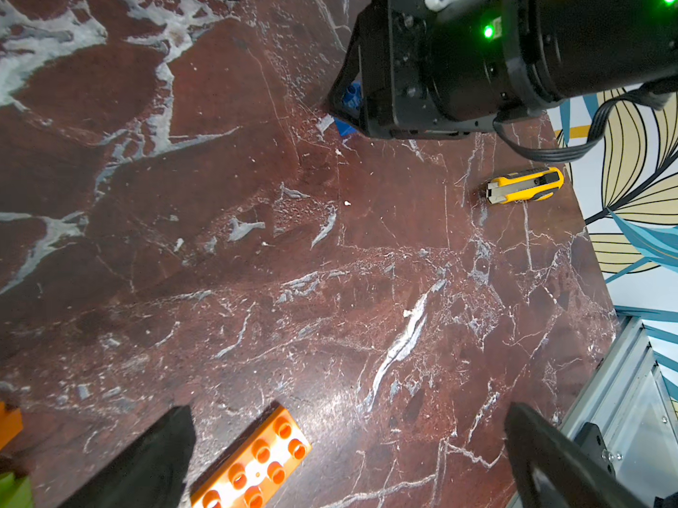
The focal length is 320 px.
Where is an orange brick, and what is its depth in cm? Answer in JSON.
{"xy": [249, 467], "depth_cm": 18.6}
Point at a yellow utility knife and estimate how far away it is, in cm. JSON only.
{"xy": [525, 183], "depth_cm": 37.7}
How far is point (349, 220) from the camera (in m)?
0.260
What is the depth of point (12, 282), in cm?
15.5
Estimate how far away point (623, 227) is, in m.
0.480
